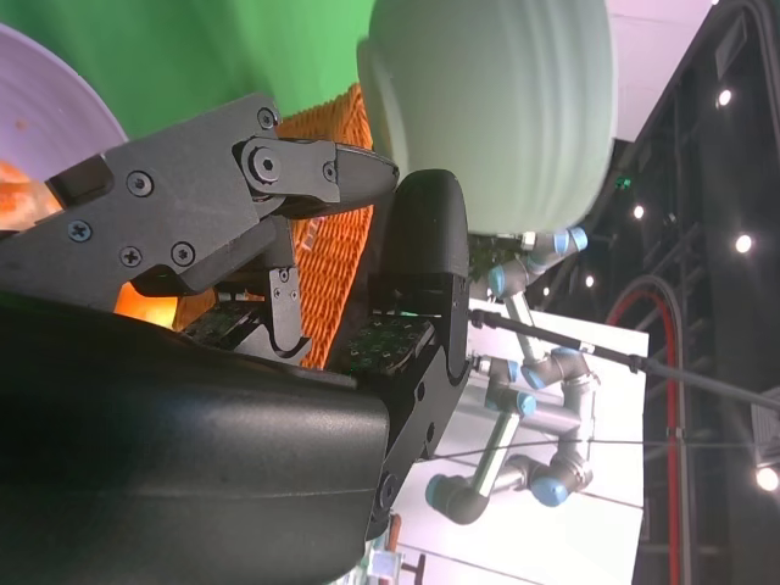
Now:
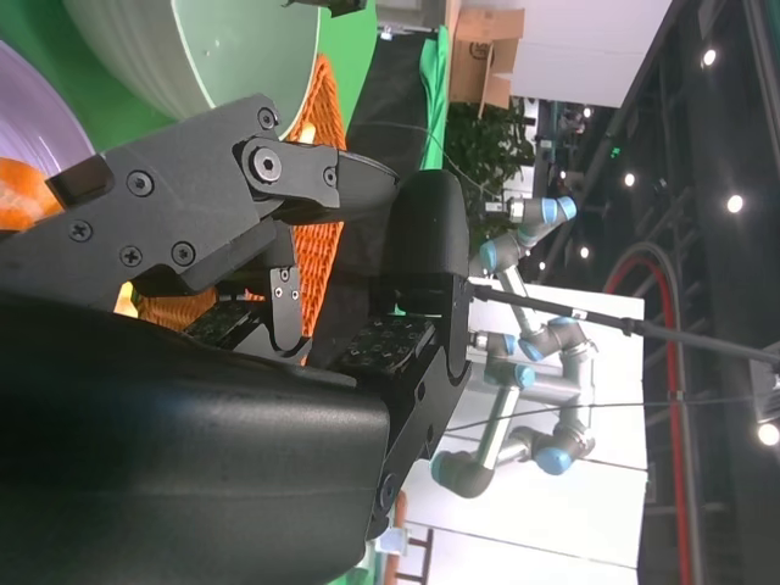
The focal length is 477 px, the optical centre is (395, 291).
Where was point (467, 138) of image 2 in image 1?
hidden
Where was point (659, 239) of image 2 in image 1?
[666, 273]
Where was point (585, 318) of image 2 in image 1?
[592, 353]
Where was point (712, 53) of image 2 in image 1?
[727, 93]
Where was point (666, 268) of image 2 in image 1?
[670, 303]
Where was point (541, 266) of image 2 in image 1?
[545, 292]
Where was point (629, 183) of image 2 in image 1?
[638, 215]
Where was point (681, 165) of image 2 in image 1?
[691, 201]
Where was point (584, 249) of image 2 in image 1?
[589, 278]
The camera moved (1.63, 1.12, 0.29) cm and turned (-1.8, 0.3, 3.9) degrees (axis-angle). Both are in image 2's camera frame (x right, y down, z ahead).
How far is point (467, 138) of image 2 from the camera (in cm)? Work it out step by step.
In image 1: hidden, so can't triangulate
Estimated depth ≈ 445.1 cm
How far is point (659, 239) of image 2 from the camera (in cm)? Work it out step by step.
In image 1: (666, 273)
Lens distortion: small
Without the rotation = (666, 273) rotated by (1.8, -0.3, -3.9) degrees = (661, 240)
Parallax in x = 661 − 659 = 2 px, too small to triangulate
Estimated depth ≈ 487.7 cm
